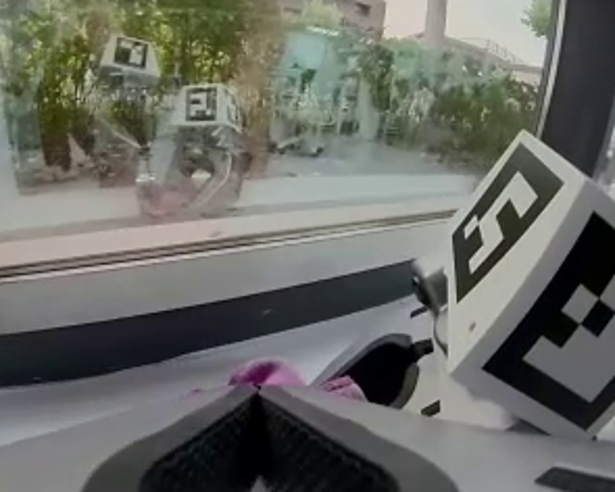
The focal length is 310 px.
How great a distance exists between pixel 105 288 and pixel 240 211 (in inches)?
5.94

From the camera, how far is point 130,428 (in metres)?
0.070

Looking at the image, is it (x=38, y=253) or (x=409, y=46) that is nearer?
(x=38, y=253)

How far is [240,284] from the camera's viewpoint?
0.777ft

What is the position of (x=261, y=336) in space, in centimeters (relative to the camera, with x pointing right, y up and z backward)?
(-3.7, -7.6, -25.7)

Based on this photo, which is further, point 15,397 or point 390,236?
point 390,236

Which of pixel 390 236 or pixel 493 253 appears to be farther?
pixel 390 236

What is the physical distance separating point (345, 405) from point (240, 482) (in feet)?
0.150

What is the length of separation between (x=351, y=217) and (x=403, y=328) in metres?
0.212

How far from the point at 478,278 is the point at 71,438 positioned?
127 mm

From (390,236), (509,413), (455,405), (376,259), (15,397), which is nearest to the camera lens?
(509,413)

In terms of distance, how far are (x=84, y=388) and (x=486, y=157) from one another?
0.606m

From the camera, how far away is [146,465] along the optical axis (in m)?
0.055

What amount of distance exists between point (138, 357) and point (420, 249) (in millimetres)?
292

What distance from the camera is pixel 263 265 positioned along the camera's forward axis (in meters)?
0.265

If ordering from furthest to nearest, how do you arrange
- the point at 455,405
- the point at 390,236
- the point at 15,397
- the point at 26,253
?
1. the point at 390,236
2. the point at 26,253
3. the point at 15,397
4. the point at 455,405

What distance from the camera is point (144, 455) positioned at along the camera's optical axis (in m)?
0.059

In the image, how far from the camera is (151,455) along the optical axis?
59 mm

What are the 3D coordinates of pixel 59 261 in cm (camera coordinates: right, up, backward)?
(-20.4, -1.5, -21.2)

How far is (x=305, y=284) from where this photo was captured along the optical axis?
254 millimetres

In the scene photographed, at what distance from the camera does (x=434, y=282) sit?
0.139 m

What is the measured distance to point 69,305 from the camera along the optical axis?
0.176 metres

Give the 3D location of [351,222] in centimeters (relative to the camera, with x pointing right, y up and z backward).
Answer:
(5.2, 2.8, -37.1)
